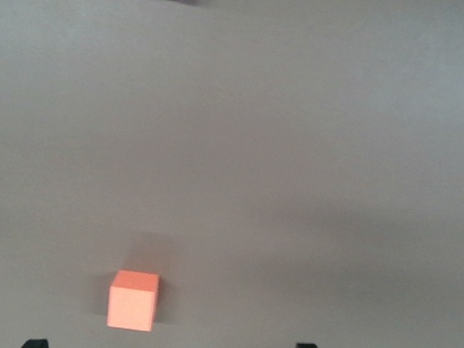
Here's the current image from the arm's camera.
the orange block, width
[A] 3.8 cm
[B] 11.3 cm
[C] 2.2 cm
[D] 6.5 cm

D

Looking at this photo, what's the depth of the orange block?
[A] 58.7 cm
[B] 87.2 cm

A

